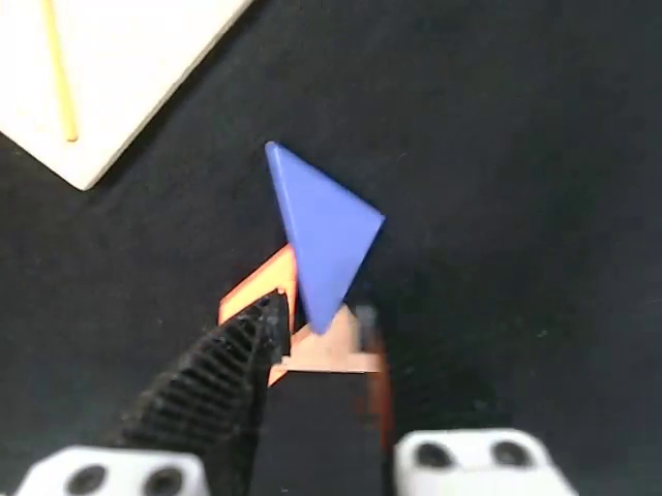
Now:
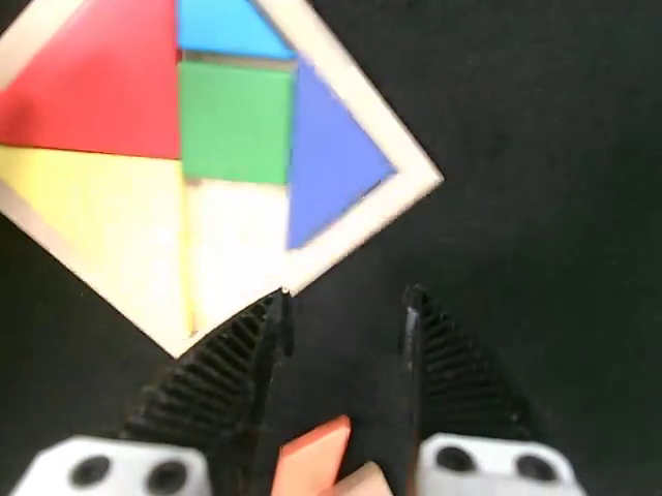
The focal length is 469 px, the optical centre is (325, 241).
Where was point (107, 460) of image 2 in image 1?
on the gripper
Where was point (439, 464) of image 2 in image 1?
on the gripper
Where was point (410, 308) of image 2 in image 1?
on the gripper
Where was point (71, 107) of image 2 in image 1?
out of view
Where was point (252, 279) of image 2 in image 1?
[140, 52]
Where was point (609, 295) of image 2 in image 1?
[558, 42]
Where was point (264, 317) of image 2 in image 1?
on the gripper
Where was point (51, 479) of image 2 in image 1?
on the gripper
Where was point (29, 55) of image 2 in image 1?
out of view
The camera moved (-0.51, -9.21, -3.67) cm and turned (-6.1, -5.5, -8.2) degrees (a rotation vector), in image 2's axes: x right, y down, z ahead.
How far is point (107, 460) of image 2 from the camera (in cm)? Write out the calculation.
In image 1: it moves with the camera, so can't triangulate
Depth by eye ≈ 7.5 cm
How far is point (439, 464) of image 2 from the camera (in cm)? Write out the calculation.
In image 1: it moves with the camera, so can't triangulate
Depth by eye ≈ 7.6 cm
